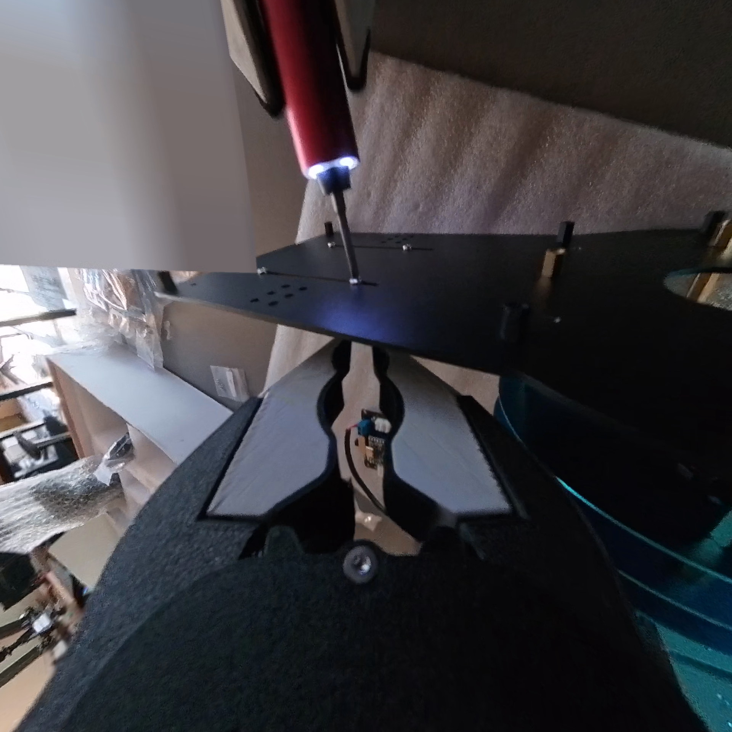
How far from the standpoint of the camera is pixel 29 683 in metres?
4.88

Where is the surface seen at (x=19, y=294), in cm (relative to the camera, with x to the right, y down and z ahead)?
(-310.3, -63.7, 275.1)

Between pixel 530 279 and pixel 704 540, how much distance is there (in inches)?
3.15

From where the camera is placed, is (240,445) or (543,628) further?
(240,445)

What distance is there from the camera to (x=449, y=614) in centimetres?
4.6

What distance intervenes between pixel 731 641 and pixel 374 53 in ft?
0.92

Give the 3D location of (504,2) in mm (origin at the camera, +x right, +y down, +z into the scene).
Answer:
(66, -172, 146)

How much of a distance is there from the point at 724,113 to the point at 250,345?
339mm

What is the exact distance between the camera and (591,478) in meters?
0.08

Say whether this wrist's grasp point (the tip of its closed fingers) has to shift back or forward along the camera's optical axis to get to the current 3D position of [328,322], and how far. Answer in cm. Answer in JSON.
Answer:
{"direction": "back", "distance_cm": 5.9}

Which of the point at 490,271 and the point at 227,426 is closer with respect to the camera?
the point at 227,426

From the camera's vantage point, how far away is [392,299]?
0.342 ft

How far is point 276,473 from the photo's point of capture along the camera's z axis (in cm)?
7.1

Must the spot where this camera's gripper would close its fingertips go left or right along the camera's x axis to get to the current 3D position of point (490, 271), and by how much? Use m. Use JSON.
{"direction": "right", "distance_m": 0.047}

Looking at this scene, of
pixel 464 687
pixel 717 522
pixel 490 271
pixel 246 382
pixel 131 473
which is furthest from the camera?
pixel 131 473

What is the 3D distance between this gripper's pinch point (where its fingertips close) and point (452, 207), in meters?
0.10

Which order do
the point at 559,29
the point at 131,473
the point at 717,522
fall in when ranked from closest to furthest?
the point at 717,522, the point at 559,29, the point at 131,473

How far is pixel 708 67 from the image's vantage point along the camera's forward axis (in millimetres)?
123

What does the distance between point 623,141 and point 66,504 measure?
2.332ft

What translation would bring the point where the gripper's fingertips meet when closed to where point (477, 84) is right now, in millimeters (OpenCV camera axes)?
(58, -131, 6)

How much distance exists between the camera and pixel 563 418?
0.10m

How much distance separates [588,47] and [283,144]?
18.5 cm

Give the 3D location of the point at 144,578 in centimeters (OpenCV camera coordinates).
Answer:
(-3.8, 3.7, 5.3)

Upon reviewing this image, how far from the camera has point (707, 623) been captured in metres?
0.07

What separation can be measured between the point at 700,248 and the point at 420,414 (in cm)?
12.4

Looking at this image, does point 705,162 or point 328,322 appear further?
point 705,162

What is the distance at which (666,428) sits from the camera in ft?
0.15
